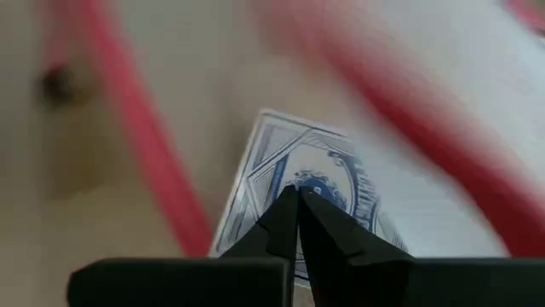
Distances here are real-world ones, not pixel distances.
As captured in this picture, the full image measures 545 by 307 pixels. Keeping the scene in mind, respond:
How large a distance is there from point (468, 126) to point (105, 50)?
174 millimetres

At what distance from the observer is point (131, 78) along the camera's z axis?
0.126 metres

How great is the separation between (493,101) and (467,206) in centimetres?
5.2

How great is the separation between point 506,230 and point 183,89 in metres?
0.152

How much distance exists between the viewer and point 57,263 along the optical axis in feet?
0.335

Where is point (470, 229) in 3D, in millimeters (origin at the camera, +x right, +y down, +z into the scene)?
(84, 32, 116)

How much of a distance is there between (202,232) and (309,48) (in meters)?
0.097

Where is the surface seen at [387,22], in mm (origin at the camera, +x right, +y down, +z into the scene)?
(57, -66, 138)

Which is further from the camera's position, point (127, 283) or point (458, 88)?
point (458, 88)

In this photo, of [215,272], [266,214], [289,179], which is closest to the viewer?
[215,272]

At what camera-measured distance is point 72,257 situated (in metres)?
0.103

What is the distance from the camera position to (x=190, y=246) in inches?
4.23

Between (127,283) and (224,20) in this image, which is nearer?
(127,283)

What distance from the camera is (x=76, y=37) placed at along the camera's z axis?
13.1cm

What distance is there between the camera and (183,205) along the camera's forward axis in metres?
0.112

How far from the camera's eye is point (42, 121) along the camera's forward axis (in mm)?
118

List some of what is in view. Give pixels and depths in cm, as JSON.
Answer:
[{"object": "blue-and-white printed card", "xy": [295, 180], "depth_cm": 10.9}]

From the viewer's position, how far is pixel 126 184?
11.2 centimetres
